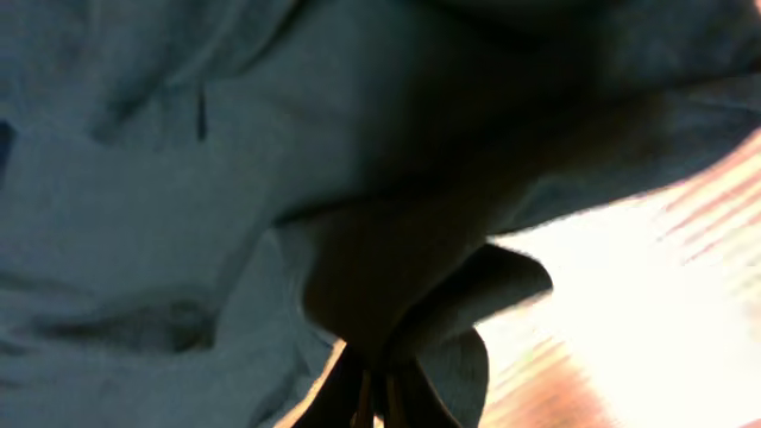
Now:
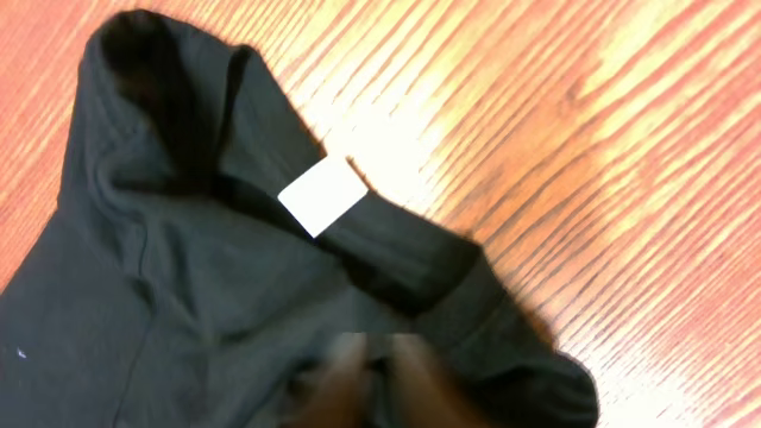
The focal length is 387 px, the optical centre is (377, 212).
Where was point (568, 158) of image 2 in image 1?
out of view
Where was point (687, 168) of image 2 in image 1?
out of view
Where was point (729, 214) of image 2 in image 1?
out of view
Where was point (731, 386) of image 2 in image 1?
out of view
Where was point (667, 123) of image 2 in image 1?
out of view
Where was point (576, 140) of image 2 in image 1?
out of view
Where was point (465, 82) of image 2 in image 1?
out of view
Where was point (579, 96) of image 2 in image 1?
out of view
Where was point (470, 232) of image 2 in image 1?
out of view
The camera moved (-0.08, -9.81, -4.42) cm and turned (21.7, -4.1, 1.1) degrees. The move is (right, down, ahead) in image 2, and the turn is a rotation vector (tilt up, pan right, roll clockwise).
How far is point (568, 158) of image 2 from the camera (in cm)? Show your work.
Match in image 1: out of view, so can't triangulate
Estimated depth ≈ 19.0 cm
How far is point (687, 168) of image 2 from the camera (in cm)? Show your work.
Match in image 1: out of view, so can't triangulate
Estimated depth ≈ 18.3 cm
